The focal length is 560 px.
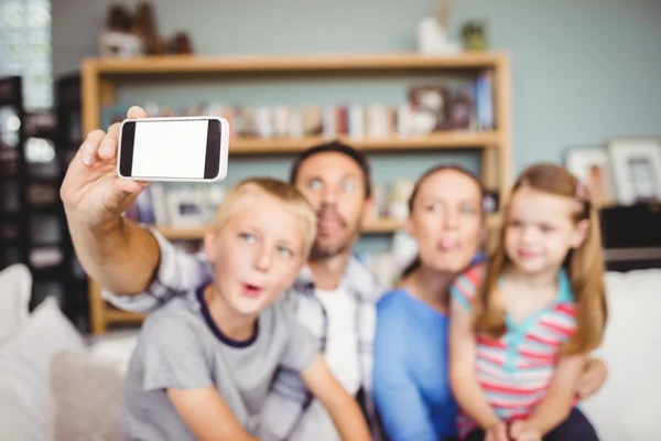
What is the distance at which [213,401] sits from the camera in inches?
30.0

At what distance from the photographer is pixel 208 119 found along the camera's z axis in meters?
0.56

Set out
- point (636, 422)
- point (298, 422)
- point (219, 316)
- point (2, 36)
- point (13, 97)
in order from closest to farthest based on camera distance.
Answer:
point (219, 316)
point (298, 422)
point (636, 422)
point (13, 97)
point (2, 36)

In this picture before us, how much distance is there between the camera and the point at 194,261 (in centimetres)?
96

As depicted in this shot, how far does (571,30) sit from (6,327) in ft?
11.2

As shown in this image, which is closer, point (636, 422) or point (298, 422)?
point (298, 422)

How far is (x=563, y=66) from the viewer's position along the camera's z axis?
3.44 meters

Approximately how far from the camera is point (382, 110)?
10.1ft

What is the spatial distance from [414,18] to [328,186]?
8.22 ft

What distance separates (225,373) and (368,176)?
25.5 inches

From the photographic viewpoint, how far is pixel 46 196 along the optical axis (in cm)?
317

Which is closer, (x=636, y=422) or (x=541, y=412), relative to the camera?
(x=541, y=412)

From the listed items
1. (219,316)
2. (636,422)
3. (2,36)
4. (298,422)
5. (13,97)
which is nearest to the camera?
(219,316)

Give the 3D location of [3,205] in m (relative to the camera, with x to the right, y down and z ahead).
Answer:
(-1.99, -0.09, 3.41)

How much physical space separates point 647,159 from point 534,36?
990mm

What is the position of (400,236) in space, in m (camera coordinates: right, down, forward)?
(0.39, 0.09, 3.12)

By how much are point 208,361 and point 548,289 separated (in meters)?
0.71

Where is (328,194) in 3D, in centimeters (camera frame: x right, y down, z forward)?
(0, -6, 120)

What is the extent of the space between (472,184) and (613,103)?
2828mm

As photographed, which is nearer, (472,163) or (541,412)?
(541,412)

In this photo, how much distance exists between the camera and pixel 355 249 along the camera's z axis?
334 centimetres

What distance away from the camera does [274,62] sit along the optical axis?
3.00 m

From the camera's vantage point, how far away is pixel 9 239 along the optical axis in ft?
10.0
